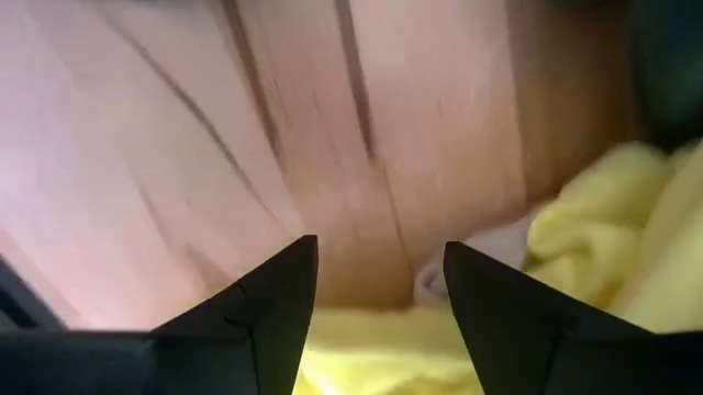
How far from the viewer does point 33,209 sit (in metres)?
0.11

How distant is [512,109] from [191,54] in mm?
102

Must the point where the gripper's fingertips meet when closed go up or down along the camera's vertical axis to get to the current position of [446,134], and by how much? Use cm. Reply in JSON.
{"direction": "up", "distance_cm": 4.0}

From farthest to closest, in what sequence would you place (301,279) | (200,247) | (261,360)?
(200,247) → (301,279) → (261,360)

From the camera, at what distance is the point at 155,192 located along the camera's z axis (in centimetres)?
11.3

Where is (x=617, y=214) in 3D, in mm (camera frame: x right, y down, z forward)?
(91, 6, 121)

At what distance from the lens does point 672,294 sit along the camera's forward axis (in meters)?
0.10

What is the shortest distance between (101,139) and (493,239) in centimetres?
13.5

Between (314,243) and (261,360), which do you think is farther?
(314,243)

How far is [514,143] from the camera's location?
0.13 m

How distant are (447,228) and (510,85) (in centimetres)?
5.5

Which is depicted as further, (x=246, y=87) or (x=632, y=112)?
(x=632, y=112)

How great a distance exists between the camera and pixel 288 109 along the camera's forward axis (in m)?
0.11

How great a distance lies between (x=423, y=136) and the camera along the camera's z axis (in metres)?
0.12

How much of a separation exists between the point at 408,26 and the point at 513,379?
0.09m

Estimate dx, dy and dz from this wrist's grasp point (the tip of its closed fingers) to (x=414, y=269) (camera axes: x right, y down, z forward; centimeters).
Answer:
(1.5, 1.0, 3.4)

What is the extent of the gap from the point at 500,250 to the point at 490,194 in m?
0.02

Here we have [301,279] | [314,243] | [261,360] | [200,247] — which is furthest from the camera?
[200,247]

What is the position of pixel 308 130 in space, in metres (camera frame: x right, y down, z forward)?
(-0.013, -0.021, 0.112)

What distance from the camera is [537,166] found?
132 mm

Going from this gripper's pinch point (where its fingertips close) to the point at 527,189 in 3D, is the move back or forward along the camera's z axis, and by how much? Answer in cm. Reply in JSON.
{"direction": "forward", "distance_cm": 2.7}

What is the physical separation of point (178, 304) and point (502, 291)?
11.3 centimetres

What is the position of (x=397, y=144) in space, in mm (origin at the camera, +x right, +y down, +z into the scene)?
(15, -18, 119)

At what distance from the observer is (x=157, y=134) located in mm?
106

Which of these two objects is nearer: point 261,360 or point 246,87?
point 261,360

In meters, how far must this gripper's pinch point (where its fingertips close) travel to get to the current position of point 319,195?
0.03

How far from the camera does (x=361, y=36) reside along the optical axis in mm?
103
